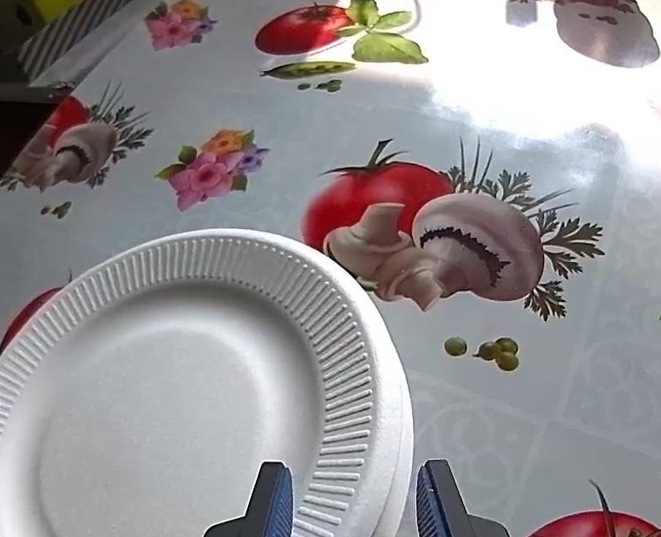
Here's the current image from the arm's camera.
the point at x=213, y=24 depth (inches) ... 14
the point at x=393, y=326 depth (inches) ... 7
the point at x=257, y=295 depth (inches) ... 8
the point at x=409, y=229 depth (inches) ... 8
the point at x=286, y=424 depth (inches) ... 6
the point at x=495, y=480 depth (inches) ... 6
